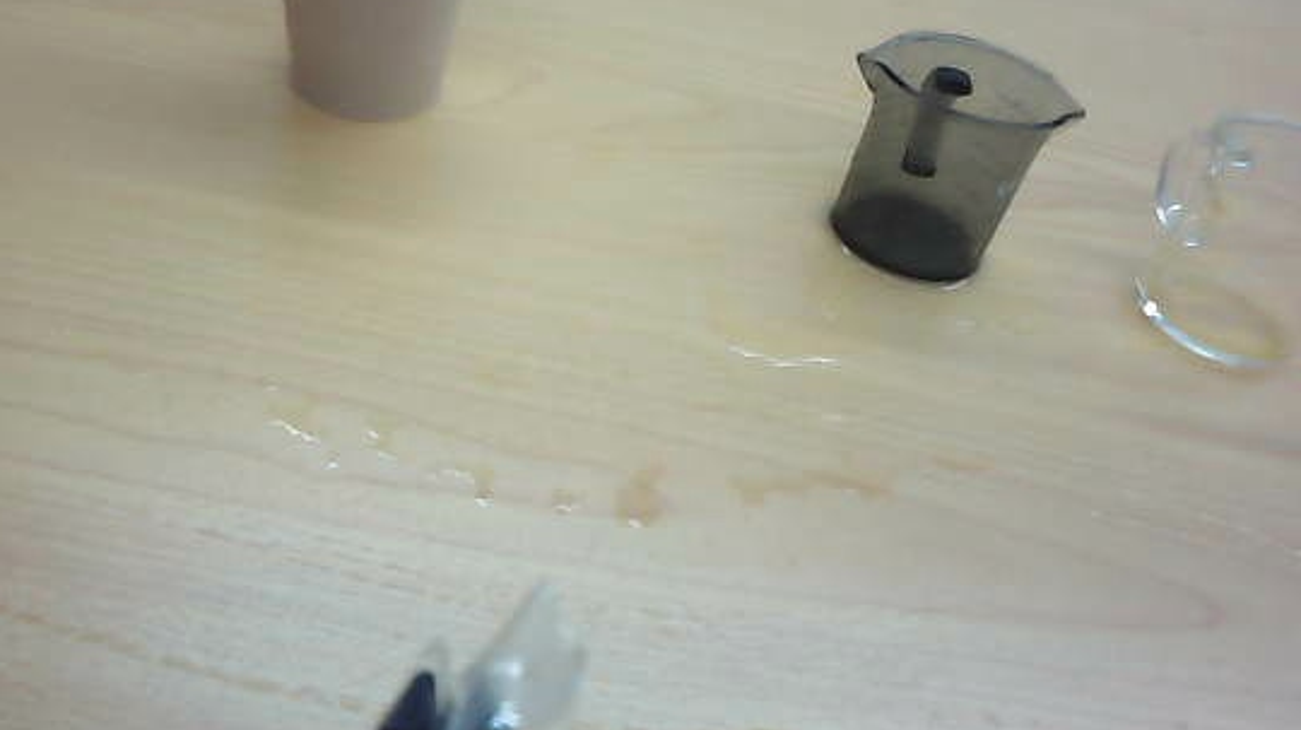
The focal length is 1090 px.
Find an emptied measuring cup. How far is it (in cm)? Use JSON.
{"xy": [962, 114], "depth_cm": 31.6}
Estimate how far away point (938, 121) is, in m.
0.320
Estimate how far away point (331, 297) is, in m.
0.306
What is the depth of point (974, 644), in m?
0.248
